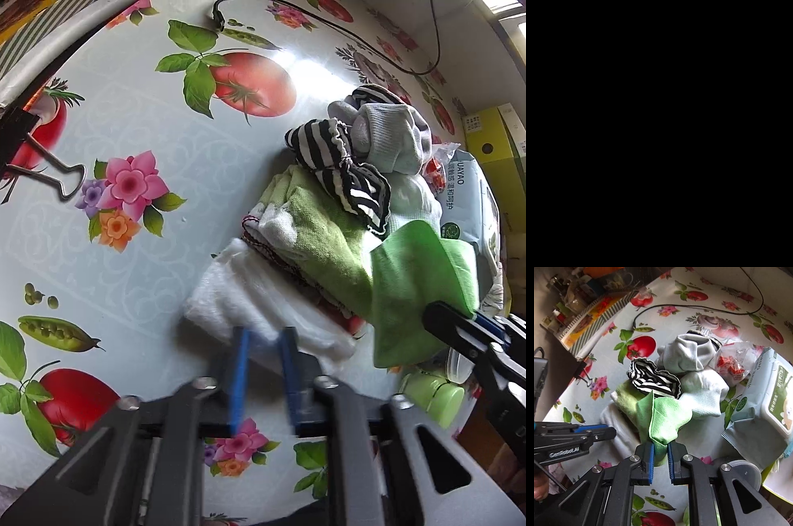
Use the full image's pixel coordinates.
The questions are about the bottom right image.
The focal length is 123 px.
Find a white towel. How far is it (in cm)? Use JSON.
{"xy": [611, 418], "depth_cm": 18.8}
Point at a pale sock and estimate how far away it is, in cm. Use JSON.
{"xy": [705, 390], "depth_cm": 15.1}
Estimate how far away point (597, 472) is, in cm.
6.1
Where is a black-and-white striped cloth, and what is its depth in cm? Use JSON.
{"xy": [655, 382], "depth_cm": 17.7}
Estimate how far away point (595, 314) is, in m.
0.35
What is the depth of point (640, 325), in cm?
25.6
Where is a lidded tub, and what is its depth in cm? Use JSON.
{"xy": [745, 470], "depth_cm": 9.3}
